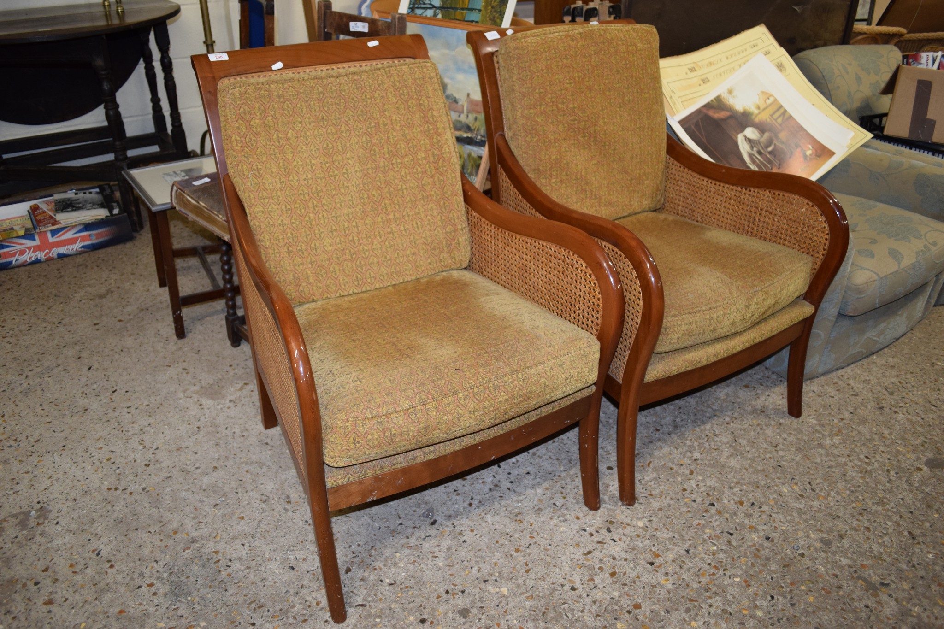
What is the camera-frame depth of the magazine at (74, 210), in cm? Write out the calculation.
Opposite edges: (29, 216), (115, 198)
Real span across the line of sight ≈ 36.8 cm
Span in pixels = √((115 − 29)² + (216 − 198)²) = 88 px
Focal length ≈ 680 px
Depth = focal length × real span / span in pixels = 680 × 36.8 / 88 = 284.4 cm
